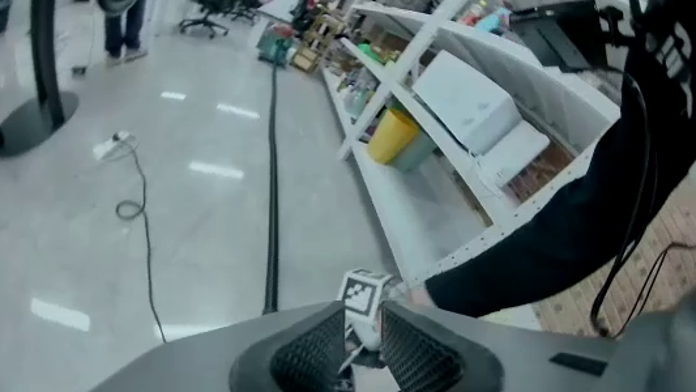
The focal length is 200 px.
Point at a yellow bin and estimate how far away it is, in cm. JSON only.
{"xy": [397, 128], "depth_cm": 104.9}
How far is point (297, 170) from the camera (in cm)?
106.1
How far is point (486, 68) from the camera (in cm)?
98.4
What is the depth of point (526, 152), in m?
0.597
